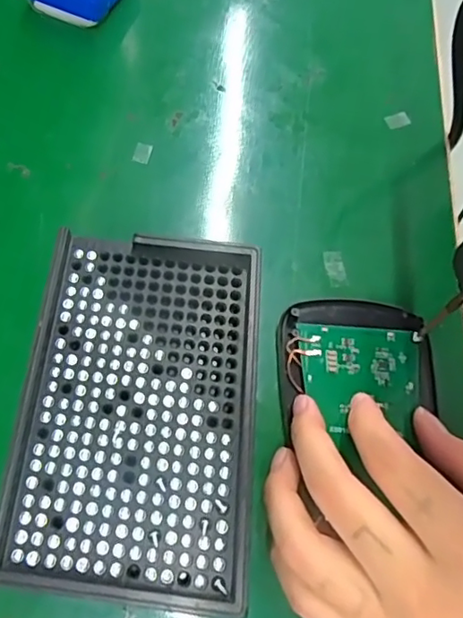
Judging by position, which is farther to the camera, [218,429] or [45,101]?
[45,101]

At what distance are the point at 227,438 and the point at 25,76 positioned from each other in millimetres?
224

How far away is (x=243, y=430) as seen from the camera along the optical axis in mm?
227

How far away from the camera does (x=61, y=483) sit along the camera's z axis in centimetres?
21.2

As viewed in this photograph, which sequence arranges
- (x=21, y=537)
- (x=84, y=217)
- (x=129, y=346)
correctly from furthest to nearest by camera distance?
1. (x=84, y=217)
2. (x=129, y=346)
3. (x=21, y=537)

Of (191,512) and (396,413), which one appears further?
(396,413)

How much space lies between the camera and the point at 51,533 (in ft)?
0.678

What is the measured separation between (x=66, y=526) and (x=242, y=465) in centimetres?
6.9

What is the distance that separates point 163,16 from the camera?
1.043 ft

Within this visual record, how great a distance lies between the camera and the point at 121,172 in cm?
27.5

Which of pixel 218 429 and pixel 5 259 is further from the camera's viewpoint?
pixel 5 259

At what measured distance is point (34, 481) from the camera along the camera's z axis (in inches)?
8.32

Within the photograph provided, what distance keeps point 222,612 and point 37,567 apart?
0.217 ft

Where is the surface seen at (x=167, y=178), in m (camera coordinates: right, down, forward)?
(-0.033, -0.068, 0.278)

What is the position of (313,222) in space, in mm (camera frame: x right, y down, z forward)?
(40, -44, 279)

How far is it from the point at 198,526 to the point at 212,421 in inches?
1.47

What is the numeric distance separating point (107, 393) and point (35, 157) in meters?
0.133

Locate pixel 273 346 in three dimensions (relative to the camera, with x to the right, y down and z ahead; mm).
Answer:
(17, 15, 250)

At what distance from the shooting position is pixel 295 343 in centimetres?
25.1

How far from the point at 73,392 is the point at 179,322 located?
0.171 ft

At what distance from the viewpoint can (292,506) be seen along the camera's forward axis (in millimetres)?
211

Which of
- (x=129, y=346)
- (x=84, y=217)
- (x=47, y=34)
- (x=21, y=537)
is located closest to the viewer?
(x=21, y=537)

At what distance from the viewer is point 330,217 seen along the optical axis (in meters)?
0.281
